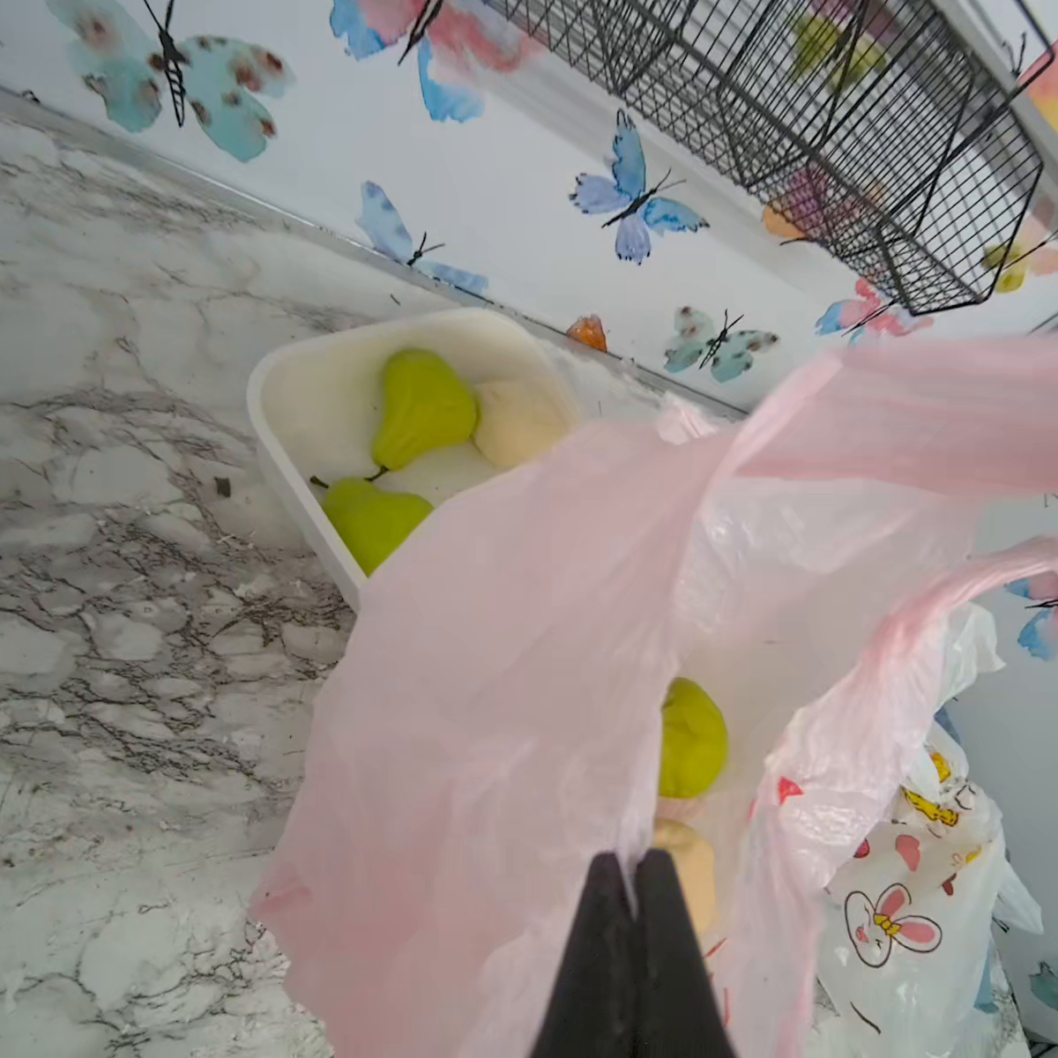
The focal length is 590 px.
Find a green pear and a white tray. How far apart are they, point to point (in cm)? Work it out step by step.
Green pear: pixel (428, 402), depth: about 44.2 cm
White tray: pixel (317, 398), depth: about 43.1 cm
Offset in the image plane: about 7.7 cm
Depth offset = 44.2 - 43.1 = 1.1 cm
Distance = sqrt(offset in the image plane^2 + depth offset^2) = sqrt(7.7^2 + 1.1^2) = 7.8 cm
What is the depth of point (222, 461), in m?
0.40
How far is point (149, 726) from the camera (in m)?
0.32
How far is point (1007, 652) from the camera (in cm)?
77.7
